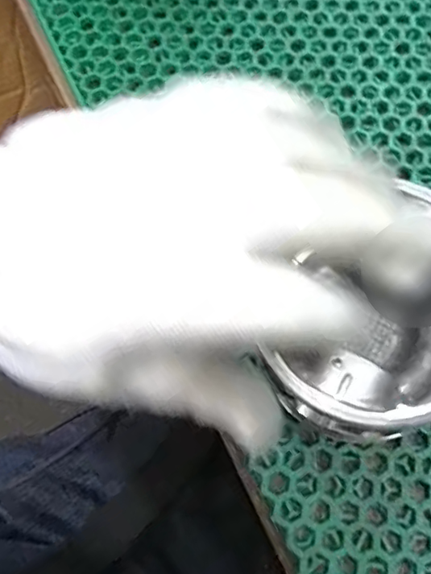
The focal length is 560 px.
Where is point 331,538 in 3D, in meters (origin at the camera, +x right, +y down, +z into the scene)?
(0.050, 0.106, 0.229)

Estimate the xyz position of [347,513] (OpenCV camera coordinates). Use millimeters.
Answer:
(58, 96, 232)

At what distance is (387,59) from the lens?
0.305 meters

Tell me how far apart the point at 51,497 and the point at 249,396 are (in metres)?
0.286

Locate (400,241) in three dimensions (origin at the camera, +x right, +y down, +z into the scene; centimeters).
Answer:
(6.3, -1.5, 18.0)

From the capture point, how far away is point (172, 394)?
0.177 metres

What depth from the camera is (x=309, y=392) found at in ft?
0.589

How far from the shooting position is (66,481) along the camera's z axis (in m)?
0.412

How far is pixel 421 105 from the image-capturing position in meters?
0.292

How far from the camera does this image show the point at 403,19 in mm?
313

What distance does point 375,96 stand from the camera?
298 mm

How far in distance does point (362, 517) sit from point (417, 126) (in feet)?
0.653

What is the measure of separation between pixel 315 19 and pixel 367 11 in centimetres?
3.1

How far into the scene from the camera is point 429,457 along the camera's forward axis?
0.766 feet

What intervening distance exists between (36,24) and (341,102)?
7.68 inches

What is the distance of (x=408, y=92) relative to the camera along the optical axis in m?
0.296
